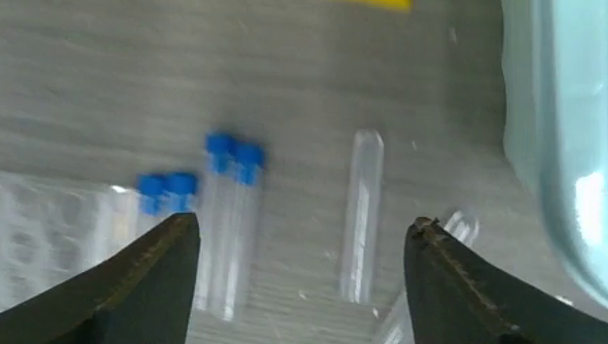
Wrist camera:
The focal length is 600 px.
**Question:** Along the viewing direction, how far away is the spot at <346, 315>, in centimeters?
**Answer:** 27.7 centimeters

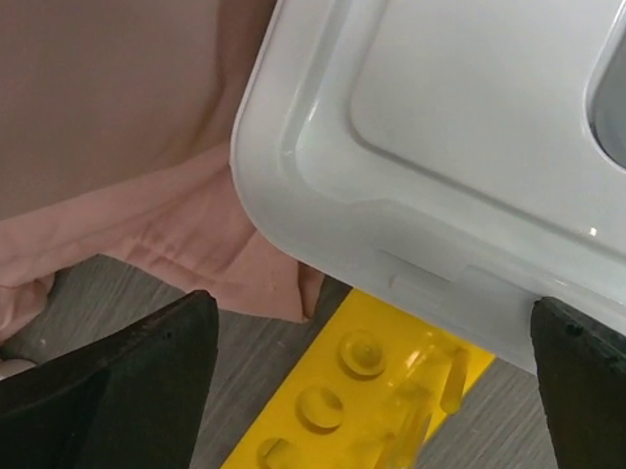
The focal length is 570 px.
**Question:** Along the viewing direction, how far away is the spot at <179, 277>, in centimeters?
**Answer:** 34.8 centimeters

